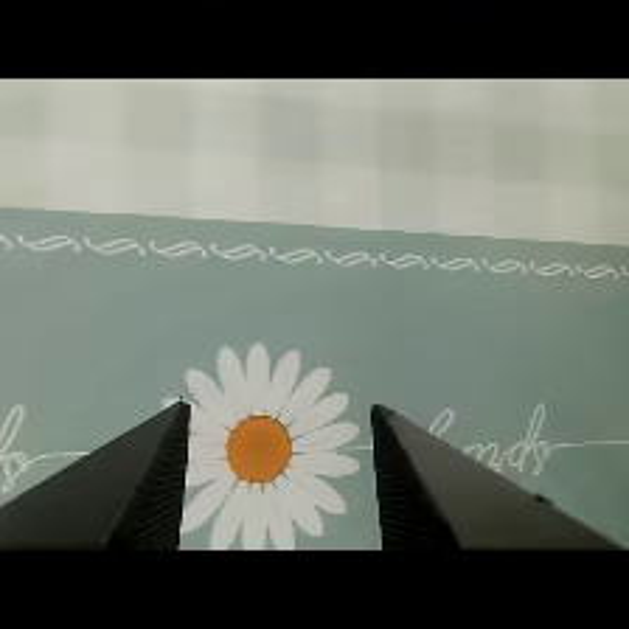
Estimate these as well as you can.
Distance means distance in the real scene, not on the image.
The distance separating the spot at (x=80, y=405) and the spot at (x=459, y=99) is roughly 30.3 centimeters.
Of the spot at (x=80, y=405) and the spot at (x=551, y=419), the camera is farther from the spot at (x=551, y=419).
In camera coordinates, the spot at (x=478, y=130) has a depth of 44.1 centimeters.
The camera sees the spot at (x=515, y=245) at a depth of 44.1 centimeters.
From the lens, the spot at (x=459, y=99) is about 44.0 centimeters away.
